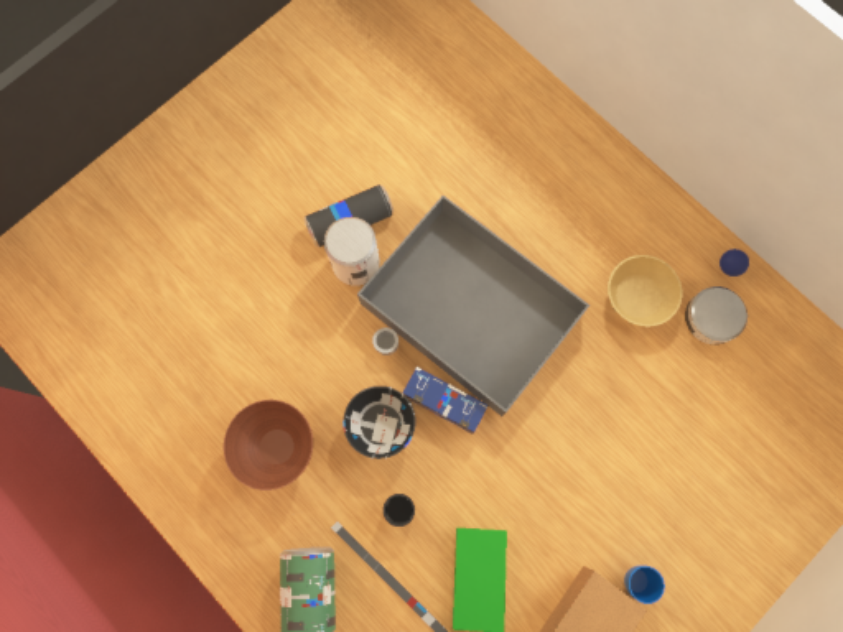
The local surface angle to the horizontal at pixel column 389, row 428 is 1°.
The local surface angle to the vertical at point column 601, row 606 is 90°.
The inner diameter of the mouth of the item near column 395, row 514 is 1.5 in.
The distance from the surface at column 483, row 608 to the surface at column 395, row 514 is 6.9 in.
